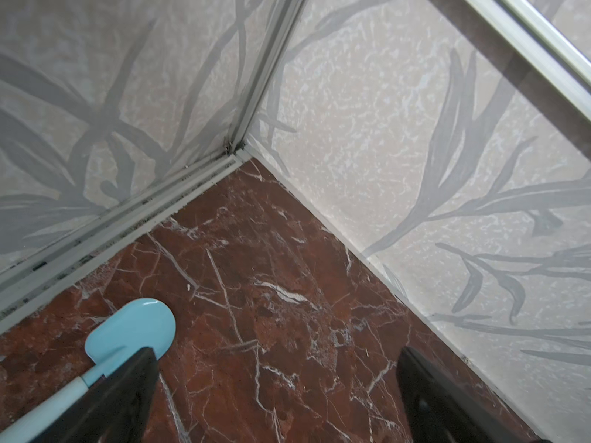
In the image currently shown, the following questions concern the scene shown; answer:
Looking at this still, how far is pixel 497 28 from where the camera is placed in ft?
0.990

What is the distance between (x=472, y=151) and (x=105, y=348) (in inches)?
21.74

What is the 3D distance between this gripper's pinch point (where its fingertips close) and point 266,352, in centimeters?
29.5

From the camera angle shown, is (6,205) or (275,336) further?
(275,336)

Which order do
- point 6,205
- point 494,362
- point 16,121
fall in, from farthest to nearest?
1. point 494,362
2. point 6,205
3. point 16,121

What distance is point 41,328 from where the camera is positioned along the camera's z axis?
0.806ft

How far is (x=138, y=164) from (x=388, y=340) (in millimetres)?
527

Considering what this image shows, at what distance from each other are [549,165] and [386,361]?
1.229ft

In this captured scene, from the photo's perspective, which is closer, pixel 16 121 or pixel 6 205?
pixel 16 121

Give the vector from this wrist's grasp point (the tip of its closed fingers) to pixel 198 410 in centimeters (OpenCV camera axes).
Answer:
(-10.7, 15.8, 19.2)

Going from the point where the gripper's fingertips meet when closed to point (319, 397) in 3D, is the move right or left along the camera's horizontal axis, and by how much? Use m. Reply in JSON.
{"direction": "right", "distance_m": 0.041}

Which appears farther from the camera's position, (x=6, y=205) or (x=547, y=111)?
(x=547, y=111)

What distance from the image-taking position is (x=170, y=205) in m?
0.393

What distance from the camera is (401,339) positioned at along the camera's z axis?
50.9 cm

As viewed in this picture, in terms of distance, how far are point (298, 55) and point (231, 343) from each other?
1.484ft

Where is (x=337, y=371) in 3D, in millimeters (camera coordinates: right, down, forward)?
(64, 222, 400)

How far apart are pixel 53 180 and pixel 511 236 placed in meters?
0.665

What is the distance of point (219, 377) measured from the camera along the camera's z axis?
1.027 ft

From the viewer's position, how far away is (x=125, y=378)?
7.2 centimetres

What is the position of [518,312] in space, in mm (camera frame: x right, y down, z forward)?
(423, 163, 508)

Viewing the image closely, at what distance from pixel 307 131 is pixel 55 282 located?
45.3 centimetres

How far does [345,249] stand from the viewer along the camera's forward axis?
1.812 ft

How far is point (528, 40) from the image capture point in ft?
0.981

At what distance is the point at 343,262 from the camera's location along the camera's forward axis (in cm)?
52.9

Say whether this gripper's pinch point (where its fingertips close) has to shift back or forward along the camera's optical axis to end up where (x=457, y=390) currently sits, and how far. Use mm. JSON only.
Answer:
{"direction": "back", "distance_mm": 19}

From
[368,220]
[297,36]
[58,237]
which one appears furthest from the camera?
[368,220]

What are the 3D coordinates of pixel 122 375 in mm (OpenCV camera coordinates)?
(-54, 44, 73)
